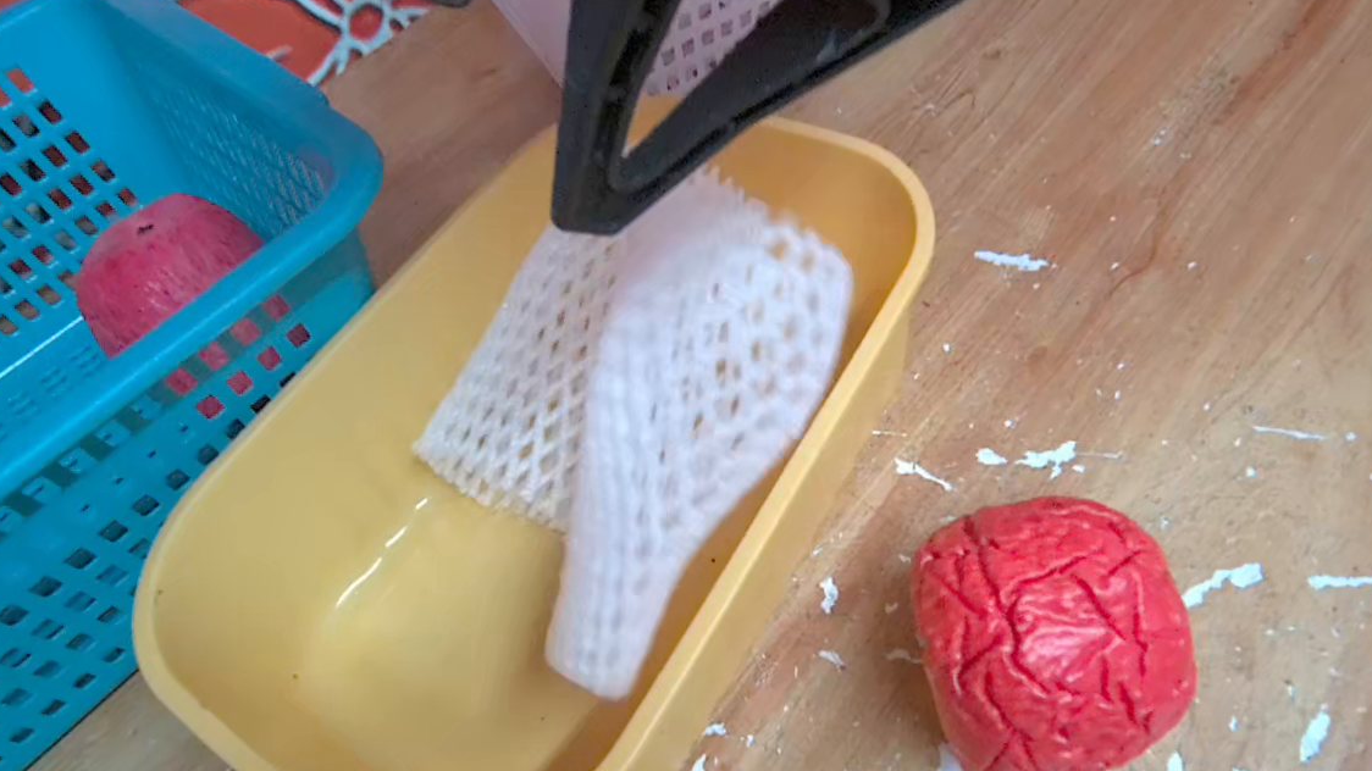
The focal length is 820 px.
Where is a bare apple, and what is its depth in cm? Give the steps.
Location: (1052, 638)
Endpoints: (923, 663), (1188, 615)
Size in pixels = √((1188 − 923)² + (663 − 615)²) = 269 px
Physical size ≈ 5.9 cm
Distance = focal length × physical size ÷ size in pixels = 820 × 5.9 ÷ 269 = 18.0 cm
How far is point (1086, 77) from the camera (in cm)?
38.0
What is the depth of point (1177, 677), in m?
0.183
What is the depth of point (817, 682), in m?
0.248
